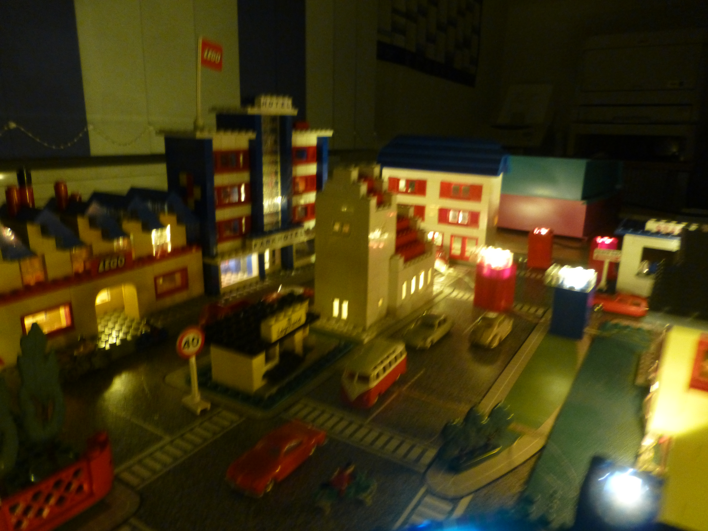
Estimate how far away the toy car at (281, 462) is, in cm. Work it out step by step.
Opposite edges: (237, 489), (311, 426)
Physical span ≈ 4.5 cm
Span in pixels = √((311 - 237)² + (489 - 426)²) = 97 px
Focal length ≈ 490 px
Distance from the camera = focal length · physical span / span in pixels = 490 · 4.5 / 97 = 22.7 cm
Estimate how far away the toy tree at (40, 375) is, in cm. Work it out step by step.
Opposite edges: (32, 324), (47, 441)
Physical span ≈ 5.4 cm
Span in pixels = √((47 - 32)² + (441 - 324)²) = 118 px
Distance from the camera = focal length · physical span / span in pixels = 490 · 5.4 / 118 = 22.4 cm
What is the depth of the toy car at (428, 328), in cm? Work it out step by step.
Opposite edges: (408, 345), (445, 315)
Physical span ≈ 3.7 cm
Span in pixels = √((445 - 408)² + (345 - 315)²) = 48 px
Distance from the camera = focal length · physical span / span in pixels = 490 · 3.7 / 48 = 37.8 cm
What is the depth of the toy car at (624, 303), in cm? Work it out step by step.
Opposite edges: (594, 298), (648, 308)
Physical span ≈ 4.9 cm
Span in pixels = √((648 - 594)² + (308 - 298)²) = 55 px
Distance from the camera = focal length · physical span / span in pixels = 490 · 4.9 / 55 = 43.7 cm
